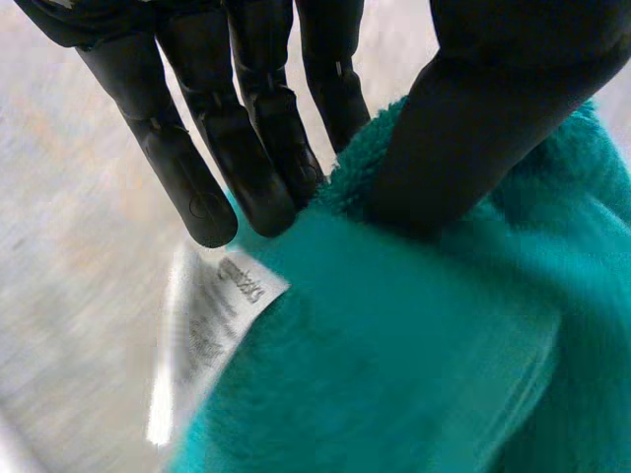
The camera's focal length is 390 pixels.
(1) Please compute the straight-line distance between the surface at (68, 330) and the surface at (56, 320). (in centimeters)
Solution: Best guess: 1.9 centimeters.
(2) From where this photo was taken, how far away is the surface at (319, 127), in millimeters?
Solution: 599 millimeters or so.
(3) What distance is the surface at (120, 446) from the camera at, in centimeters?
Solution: 48.0 centimeters.
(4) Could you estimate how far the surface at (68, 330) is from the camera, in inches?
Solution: Its depth is about 19.0 inches.
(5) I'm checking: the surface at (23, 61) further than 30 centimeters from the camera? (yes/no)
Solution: Yes.
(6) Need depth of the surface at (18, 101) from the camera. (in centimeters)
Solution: 50.0 centimeters from the camera.
